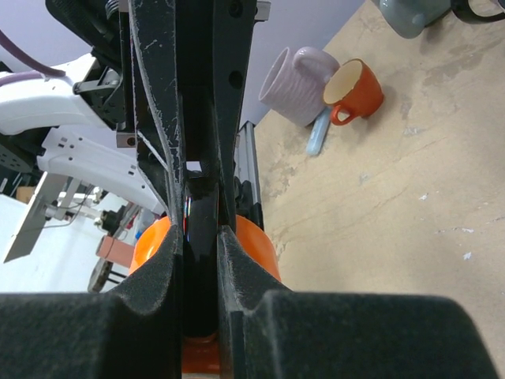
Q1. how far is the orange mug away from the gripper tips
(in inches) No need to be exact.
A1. The fingertips are 13 in from the orange mug.

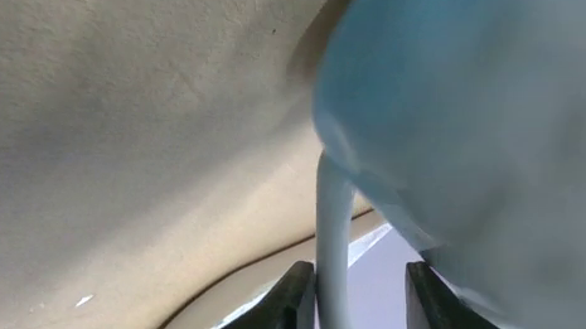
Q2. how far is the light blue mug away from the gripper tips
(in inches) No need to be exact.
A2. The fingertips are 3 in from the light blue mug.

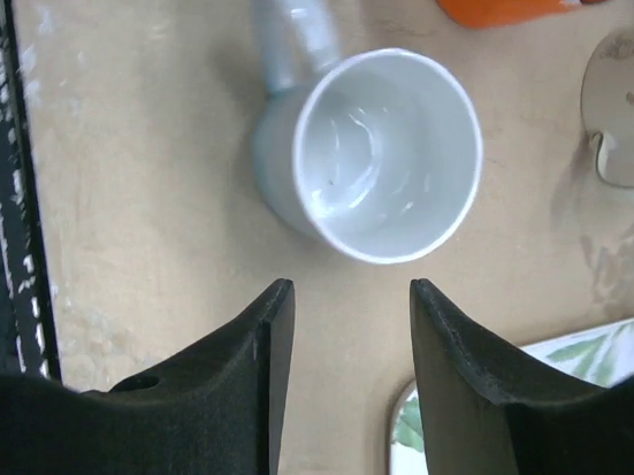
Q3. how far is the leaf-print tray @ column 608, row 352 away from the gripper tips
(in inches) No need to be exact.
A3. The fingertips are 14 in from the leaf-print tray.

